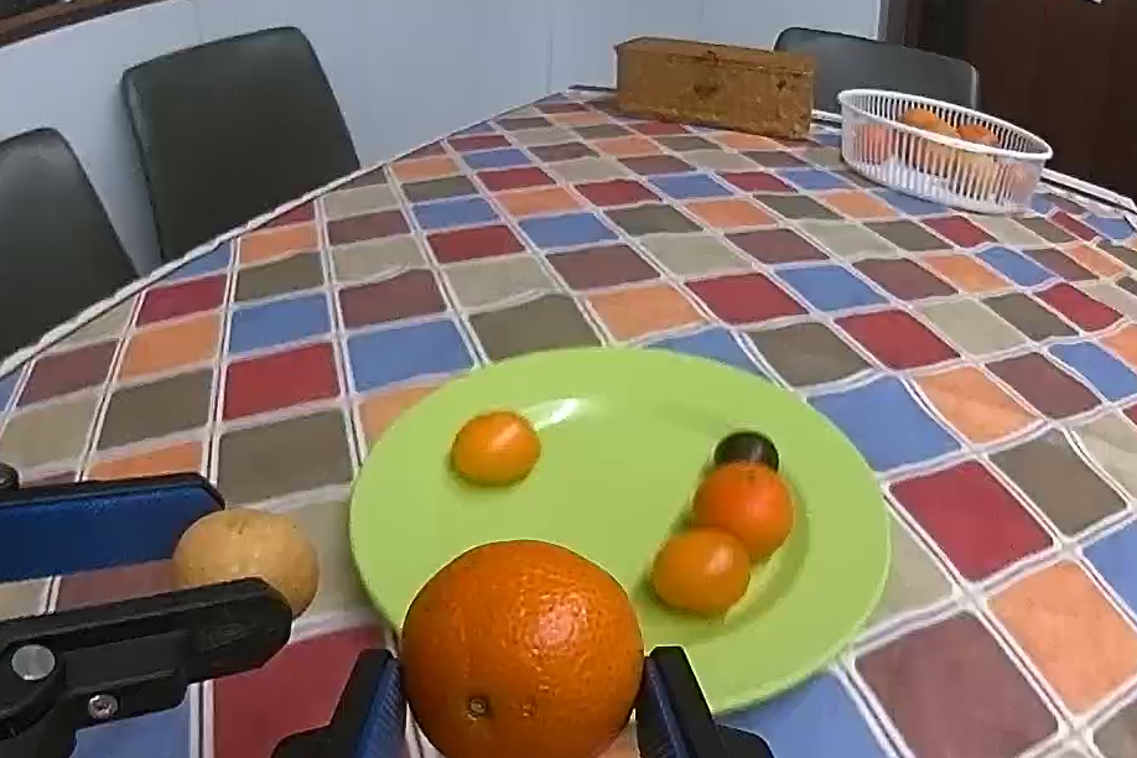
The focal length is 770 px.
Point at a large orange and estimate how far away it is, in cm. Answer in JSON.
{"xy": [519, 645], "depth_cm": 10.6}
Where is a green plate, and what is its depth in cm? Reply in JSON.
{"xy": [629, 421], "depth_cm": 36.5}
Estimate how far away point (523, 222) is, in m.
0.603
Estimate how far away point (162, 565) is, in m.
0.298
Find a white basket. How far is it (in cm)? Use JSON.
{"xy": [912, 159], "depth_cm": 69.2}
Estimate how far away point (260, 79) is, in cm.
104.9
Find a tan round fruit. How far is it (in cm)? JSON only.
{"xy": [230, 545], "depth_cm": 13.4}
